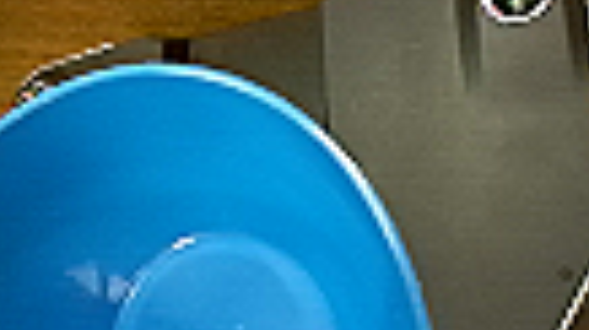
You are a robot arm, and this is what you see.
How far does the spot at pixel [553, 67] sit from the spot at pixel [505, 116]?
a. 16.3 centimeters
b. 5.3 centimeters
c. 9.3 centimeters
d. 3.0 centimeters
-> b
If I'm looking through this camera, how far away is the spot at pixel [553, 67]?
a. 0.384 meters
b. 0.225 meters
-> a
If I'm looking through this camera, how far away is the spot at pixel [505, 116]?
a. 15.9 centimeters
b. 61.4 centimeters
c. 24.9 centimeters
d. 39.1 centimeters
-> d
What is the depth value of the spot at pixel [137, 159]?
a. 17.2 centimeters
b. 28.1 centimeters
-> a
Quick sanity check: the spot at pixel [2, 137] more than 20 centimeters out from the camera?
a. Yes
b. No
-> b
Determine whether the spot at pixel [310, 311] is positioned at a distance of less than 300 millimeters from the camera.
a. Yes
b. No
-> a
